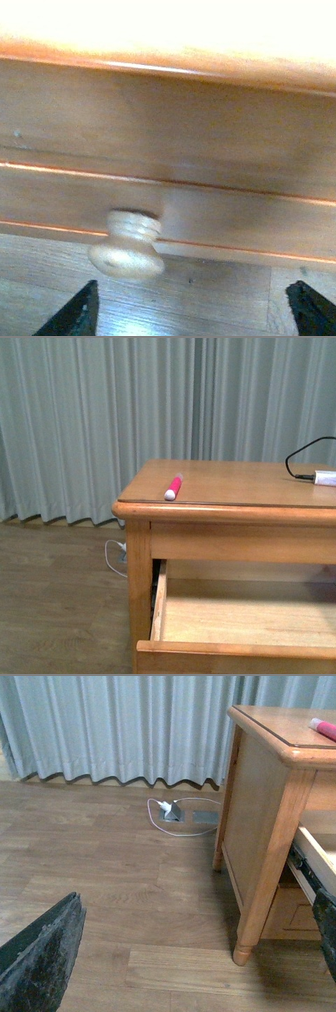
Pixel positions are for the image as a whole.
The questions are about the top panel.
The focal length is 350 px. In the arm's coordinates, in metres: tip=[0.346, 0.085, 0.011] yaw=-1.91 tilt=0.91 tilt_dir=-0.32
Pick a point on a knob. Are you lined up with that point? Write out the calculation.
Knob: pixel (125, 248)
Going straight down, the gripper lands at: (171, 335)
Offset right in the picture ≈ -0.019 m
Offset up in the picture ≈ 0.011 m
Picture right, in the arm's axes = (cos(yaw), sin(yaw)) = (cos(-1.91), sin(-1.91)) = (-0.333, -0.943)
Picture up, in the arm's axes = (-sin(yaw), cos(yaw)) = (0.943, -0.333)
Move = offset right * picture right + offset up * picture up = -0.019 * (-0.333, -0.943) + 0.011 * (0.943, -0.333) = (0.017, 0.014) m
Target = tip + move = (0.346, 0.085) + (0.017, 0.014) = (0.363, 0.099) m
Length of the move = sqrt(0.017^2 + 0.014^2) = 0.022 m
Lined up (within 0.02 m)? 0.022 >= 0.02, so no
